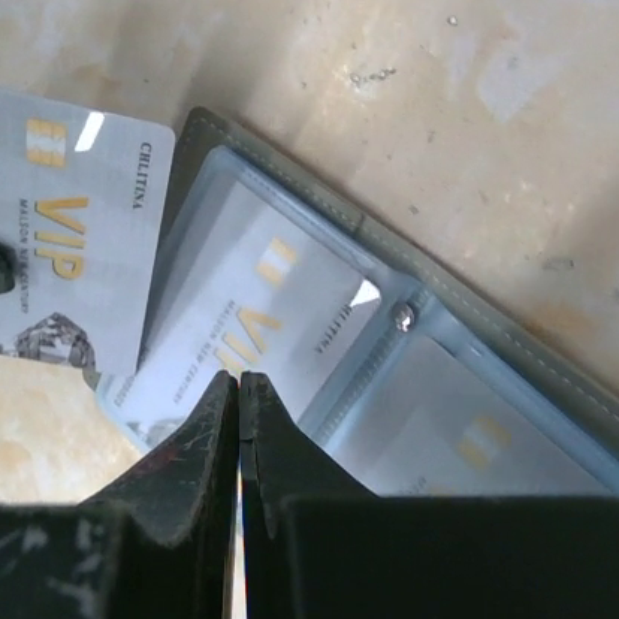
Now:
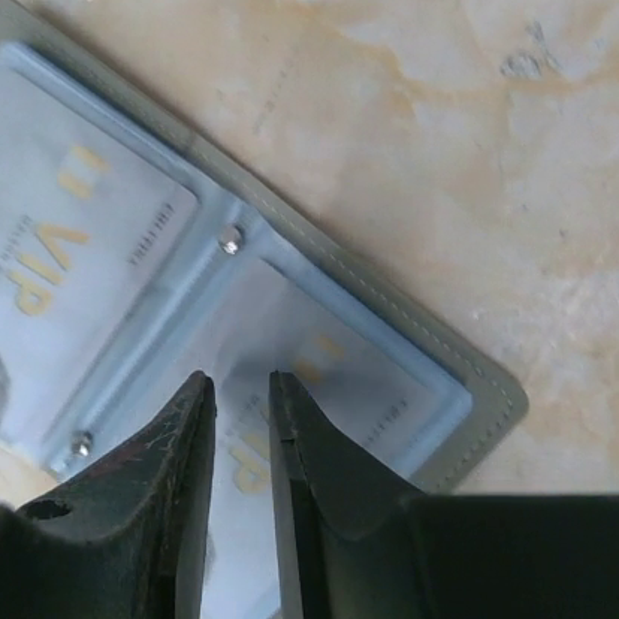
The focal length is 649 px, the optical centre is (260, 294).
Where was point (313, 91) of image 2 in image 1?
out of view
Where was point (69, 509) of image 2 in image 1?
on the gripper
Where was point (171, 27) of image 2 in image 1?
out of view
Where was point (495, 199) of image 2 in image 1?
out of view
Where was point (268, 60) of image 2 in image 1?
out of view
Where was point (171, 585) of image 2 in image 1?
on the gripper
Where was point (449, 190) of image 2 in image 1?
out of view
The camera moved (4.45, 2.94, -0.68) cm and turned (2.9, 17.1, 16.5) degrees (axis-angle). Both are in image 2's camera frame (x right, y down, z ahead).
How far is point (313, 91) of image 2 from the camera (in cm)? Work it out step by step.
In image 1: out of view, so can't triangulate
Depth ≈ 15.0 cm
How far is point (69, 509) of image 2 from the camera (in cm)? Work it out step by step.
In image 1: it moves with the camera, so can't triangulate
Depth ≈ 7.3 cm
